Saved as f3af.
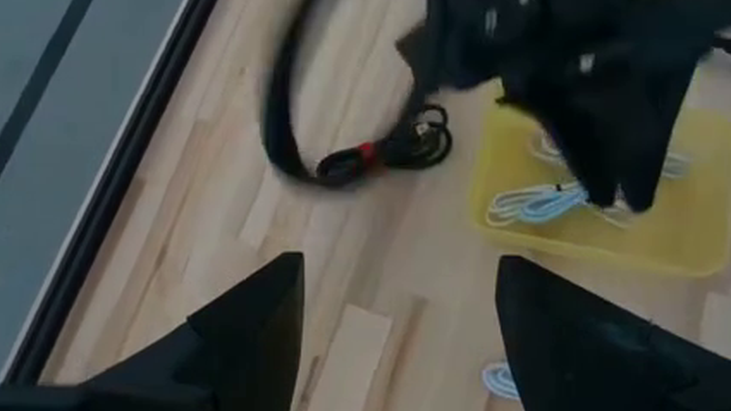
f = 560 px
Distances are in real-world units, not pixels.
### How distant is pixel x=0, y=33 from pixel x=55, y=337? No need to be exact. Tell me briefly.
As the crow flies, pixel x=55, y=337 to pixel x=0, y=33 is 169 cm.

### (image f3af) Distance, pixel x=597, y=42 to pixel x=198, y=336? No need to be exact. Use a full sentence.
Measured in 3D, the distance from pixel x=597, y=42 to pixel x=198, y=336 is 23 cm.

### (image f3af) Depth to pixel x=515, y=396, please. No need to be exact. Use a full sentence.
The estimated depth of pixel x=515, y=396 from the camera is 45 cm.

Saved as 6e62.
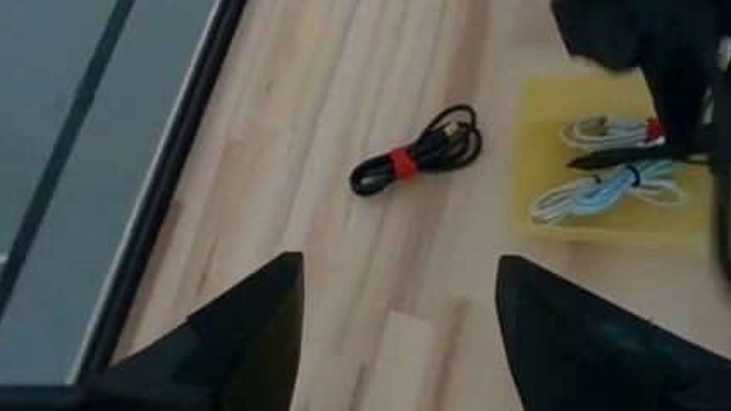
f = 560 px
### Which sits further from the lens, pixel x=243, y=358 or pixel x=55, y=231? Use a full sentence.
Of pixel x=55, y=231 and pixel x=243, y=358, the one sitting further away is pixel x=55, y=231.

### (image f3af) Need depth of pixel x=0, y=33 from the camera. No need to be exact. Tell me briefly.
The distance between the lens and pixel x=0, y=33 is 178 cm.

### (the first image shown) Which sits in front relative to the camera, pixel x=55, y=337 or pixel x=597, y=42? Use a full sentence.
From the camera's viewpoint, the closer of pixel x=55, y=337 and pixel x=597, y=42 is pixel x=597, y=42.

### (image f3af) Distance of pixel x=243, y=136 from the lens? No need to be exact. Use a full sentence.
The estimated depth of pixel x=243, y=136 from the camera is 56 cm.

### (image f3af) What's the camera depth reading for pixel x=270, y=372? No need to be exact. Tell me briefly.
Pixel x=270, y=372 appears at a camera distance of 8 cm.

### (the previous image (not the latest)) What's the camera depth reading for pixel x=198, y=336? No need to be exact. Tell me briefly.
Pixel x=198, y=336 appears at a camera distance of 7 cm.

